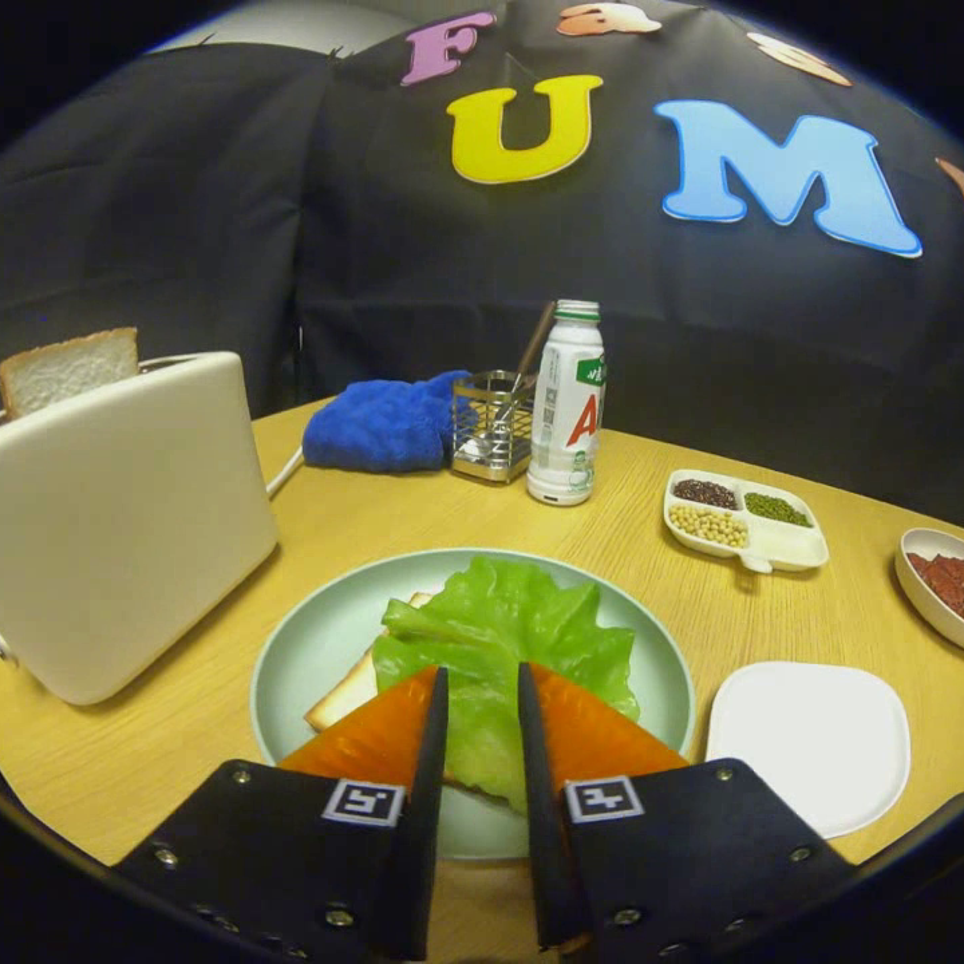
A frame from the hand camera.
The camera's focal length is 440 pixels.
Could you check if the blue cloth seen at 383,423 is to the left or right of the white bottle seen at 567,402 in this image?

left

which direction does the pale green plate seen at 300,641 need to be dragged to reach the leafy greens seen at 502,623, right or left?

right

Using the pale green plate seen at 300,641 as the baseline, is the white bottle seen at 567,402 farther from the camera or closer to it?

farther

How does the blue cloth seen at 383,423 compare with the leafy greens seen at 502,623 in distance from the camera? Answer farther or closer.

farther

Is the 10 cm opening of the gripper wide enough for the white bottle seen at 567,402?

yep

